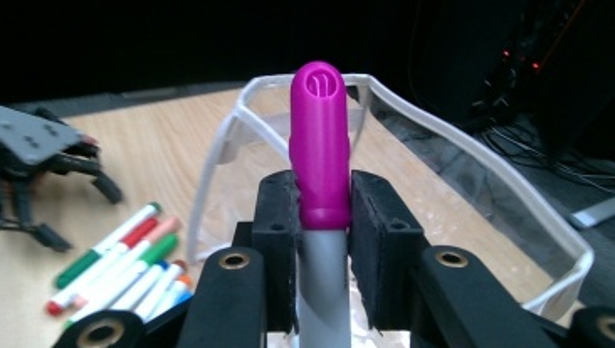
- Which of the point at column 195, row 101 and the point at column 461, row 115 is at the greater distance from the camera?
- The point at column 461, row 115.
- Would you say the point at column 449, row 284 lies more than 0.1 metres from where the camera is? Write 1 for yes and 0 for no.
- 0
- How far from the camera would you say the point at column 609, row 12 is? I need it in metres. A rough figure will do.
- 1.6 metres.
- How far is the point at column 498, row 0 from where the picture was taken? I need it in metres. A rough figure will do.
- 1.4 metres.
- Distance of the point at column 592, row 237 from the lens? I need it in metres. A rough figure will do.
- 1.5 metres.
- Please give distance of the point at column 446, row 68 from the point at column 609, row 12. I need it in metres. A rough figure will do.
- 0.7 metres.
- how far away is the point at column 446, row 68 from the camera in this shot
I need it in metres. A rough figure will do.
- 1.6 metres.
